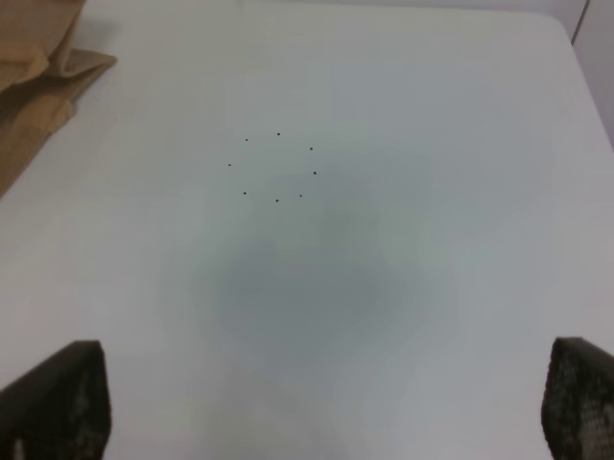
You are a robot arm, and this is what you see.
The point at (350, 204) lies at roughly 19.3 inches from the camera.
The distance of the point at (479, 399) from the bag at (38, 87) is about 19.2 inches.
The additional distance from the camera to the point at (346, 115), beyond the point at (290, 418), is 7.5 inches.
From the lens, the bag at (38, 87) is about 22.5 inches away.
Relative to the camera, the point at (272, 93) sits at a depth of 23.0 inches.
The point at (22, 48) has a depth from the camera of 21.1 inches.
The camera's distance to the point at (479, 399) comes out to 15.1 inches.
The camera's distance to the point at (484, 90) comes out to 23.2 inches.
